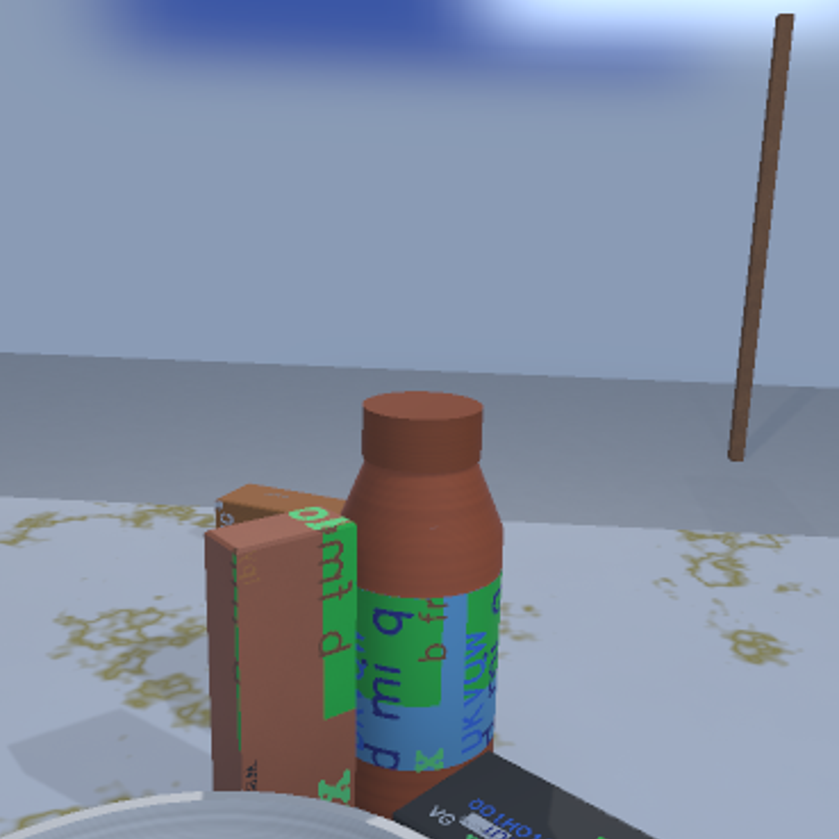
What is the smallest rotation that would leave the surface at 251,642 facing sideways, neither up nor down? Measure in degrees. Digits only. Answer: 0
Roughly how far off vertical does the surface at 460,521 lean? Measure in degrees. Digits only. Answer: 23
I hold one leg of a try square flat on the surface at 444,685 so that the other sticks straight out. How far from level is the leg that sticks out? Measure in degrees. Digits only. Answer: 0
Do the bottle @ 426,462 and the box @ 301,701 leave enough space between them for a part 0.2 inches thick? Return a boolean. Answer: true
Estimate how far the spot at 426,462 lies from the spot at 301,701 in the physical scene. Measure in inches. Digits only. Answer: 2.4
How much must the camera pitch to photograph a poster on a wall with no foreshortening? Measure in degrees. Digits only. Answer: 14
